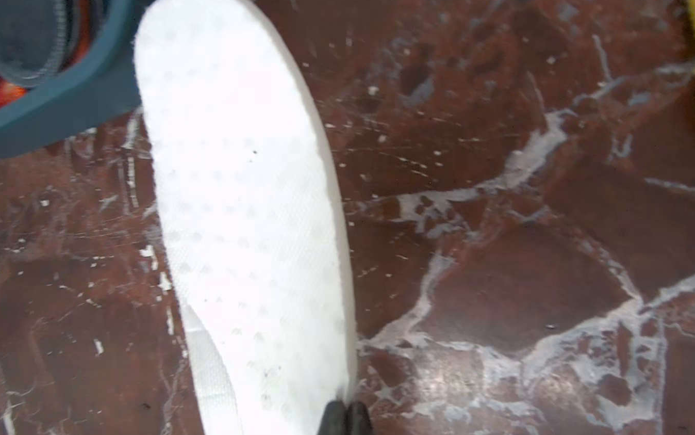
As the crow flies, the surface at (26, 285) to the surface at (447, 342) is 332 millimetres.
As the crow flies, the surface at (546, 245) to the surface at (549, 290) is 21 millimetres.
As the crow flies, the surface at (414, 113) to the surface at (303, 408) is 139 millimetres.
